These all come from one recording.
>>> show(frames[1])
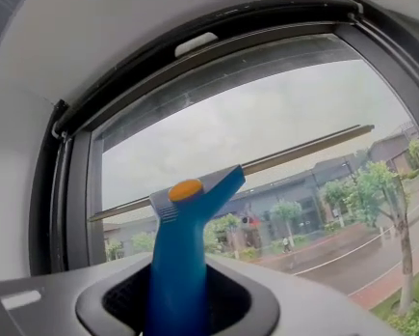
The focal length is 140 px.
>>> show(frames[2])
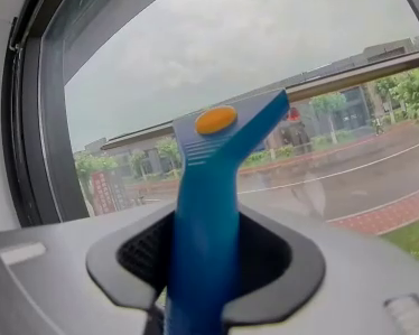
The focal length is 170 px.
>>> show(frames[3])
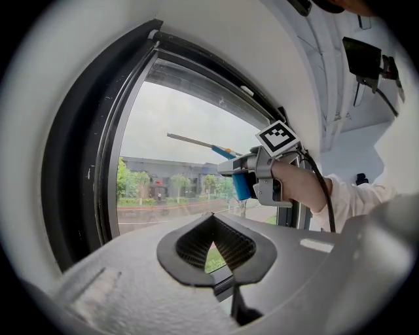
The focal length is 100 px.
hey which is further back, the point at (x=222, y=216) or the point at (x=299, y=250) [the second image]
The point at (x=222, y=216)
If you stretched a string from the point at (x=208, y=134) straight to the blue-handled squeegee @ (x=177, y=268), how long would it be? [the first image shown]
9.6 in
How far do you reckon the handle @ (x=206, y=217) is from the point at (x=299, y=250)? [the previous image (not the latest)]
1.6 in
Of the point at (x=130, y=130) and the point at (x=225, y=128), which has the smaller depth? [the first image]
The point at (x=225, y=128)
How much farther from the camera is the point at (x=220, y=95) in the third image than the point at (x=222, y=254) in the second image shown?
12.5 in
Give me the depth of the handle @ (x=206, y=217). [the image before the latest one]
3.2 in
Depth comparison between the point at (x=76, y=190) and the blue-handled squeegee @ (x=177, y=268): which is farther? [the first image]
The point at (x=76, y=190)
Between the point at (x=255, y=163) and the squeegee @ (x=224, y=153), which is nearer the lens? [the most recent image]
The point at (x=255, y=163)
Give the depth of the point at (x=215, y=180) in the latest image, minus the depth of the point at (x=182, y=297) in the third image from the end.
11.8 in
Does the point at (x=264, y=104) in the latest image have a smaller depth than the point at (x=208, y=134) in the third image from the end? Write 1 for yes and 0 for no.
0
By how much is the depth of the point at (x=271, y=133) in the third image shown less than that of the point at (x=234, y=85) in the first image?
4.8 in
